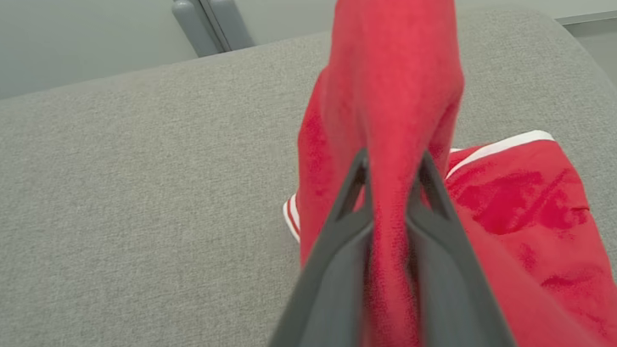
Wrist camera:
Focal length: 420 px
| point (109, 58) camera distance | 82.2 centimetres. |
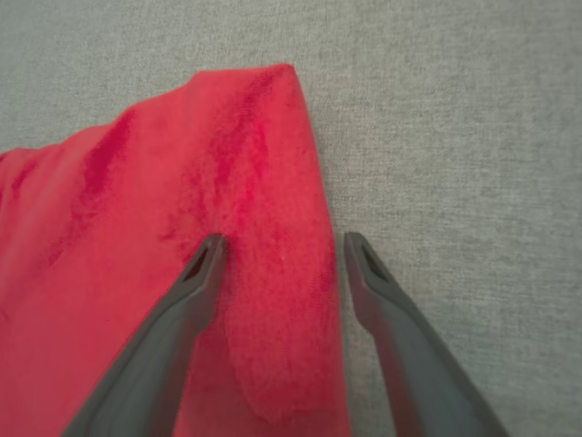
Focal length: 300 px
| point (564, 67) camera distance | 10.8 centimetres. |
